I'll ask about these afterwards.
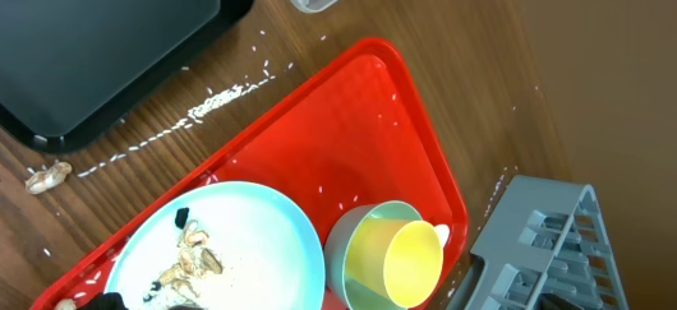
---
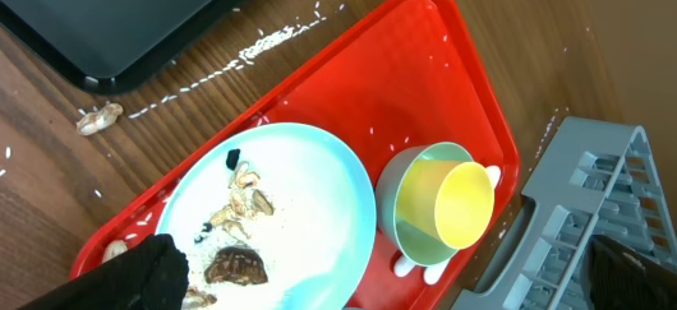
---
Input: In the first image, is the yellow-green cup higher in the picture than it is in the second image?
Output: no
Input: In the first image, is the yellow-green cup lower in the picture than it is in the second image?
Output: yes
